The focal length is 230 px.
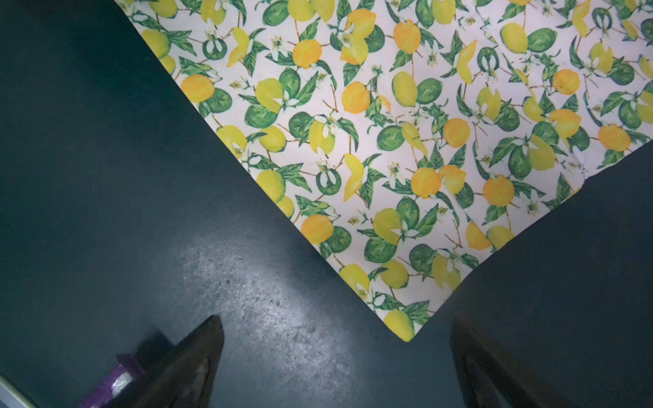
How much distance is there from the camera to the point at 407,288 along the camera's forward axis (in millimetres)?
175

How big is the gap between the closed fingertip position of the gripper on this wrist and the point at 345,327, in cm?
9.3

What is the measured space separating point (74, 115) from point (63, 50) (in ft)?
0.17

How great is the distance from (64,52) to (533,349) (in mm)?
430

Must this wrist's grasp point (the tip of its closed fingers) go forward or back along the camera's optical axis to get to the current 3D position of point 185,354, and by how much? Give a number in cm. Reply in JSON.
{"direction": "back", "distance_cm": 2.3}

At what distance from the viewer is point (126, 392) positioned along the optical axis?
5.8 cm

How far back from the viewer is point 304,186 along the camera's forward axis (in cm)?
18.0

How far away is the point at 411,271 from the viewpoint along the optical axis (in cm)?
17.6

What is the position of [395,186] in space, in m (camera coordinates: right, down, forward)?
(0.049, -0.009, 0.181)

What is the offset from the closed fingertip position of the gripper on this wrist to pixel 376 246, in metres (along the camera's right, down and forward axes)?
(0.034, -0.015, 0.083)

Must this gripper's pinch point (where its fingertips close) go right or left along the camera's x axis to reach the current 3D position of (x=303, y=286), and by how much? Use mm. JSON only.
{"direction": "left", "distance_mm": 22}

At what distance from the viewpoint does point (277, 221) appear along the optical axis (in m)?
0.18

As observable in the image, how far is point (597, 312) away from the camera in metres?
0.18

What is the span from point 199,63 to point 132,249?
14.6cm

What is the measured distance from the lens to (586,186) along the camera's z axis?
0.19m

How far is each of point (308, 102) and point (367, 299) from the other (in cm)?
15.1

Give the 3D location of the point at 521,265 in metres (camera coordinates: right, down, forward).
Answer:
(0.148, 0.050, 0.180)

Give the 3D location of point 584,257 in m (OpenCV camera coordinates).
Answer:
(0.200, 0.045, 0.182)

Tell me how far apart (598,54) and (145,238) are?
15.55 inches

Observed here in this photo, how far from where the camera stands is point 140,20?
18.4 cm

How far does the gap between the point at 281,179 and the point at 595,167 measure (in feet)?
0.83

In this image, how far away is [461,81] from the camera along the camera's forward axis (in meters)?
0.19
